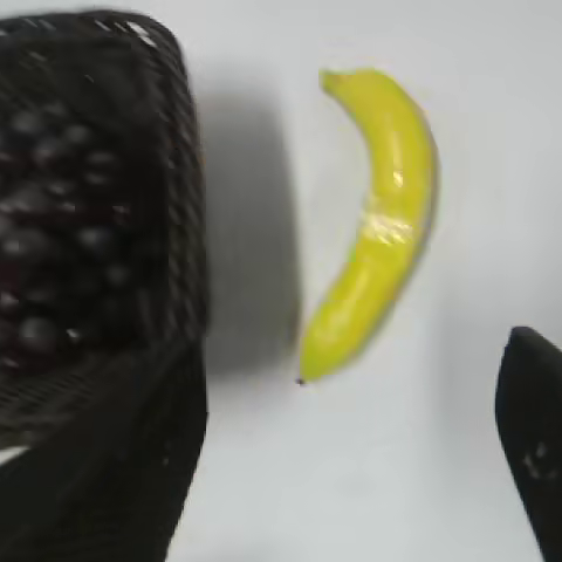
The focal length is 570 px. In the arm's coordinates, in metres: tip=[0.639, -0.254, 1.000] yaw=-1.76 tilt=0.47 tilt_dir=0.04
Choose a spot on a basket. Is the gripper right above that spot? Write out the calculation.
Basket: at (176, 142)
Where the gripper would land: (387, 317)
Gap right in the image ≈ -0.086 m
Gap up in the image ≈ 0.080 m
Image right, in the arm's axes = (cos(yaw), sin(yaw)) = (cos(-1.76), sin(-1.76)) = (-0.188, -0.982)
Image up, in the arm's axes = (-sin(yaw), cos(yaw)) = (0.982, -0.188)
Move = gap right * image right + gap up * image up = -0.086 * (-0.188, -0.982) + 0.080 * (0.982, -0.188) = (0.095, 0.069) m
Target = tip + move = (0.639, -0.254) + (0.095, 0.069) = (0.734, -0.185) m
Length of the move = sqrt(0.095^2 + 0.069^2) = 0.117 m
Lined up (within 0.02 m)? 0.117 >= 0.02, so no
